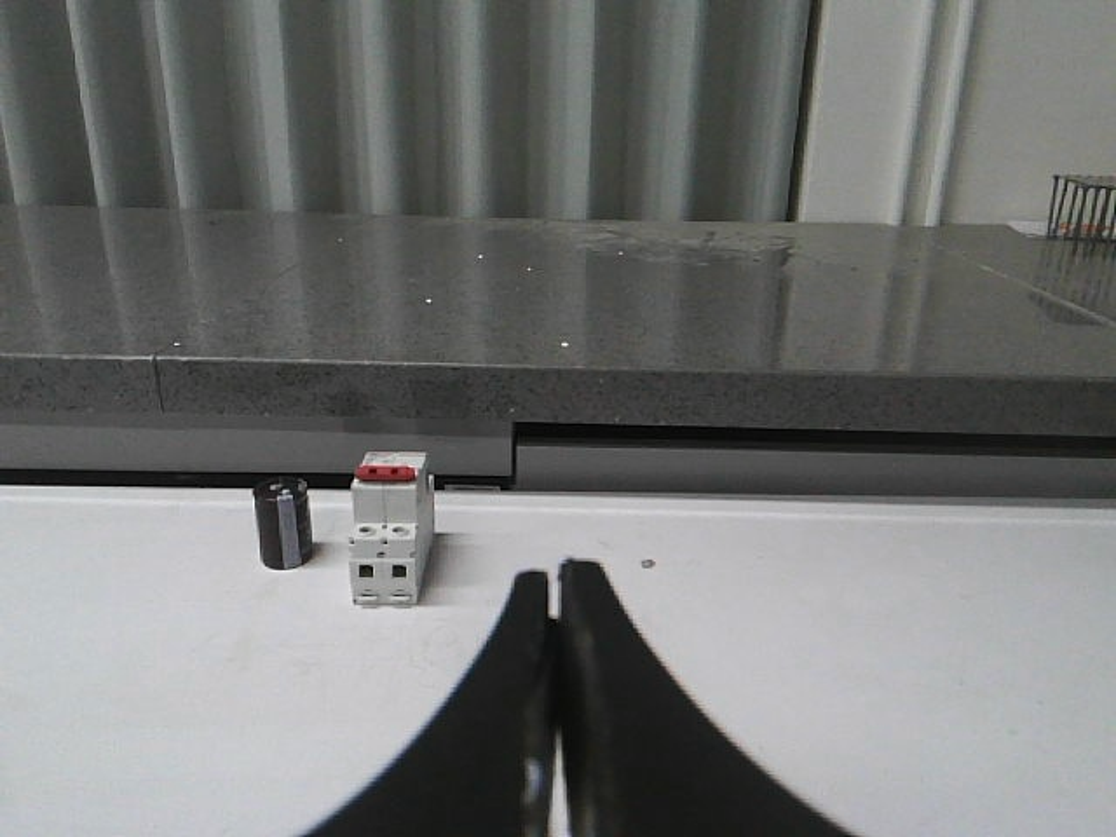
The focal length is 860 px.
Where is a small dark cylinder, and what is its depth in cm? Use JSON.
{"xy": [281, 496], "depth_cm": 48.7}
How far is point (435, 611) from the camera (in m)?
0.464
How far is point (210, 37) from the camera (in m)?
1.091
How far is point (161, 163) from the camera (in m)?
1.156
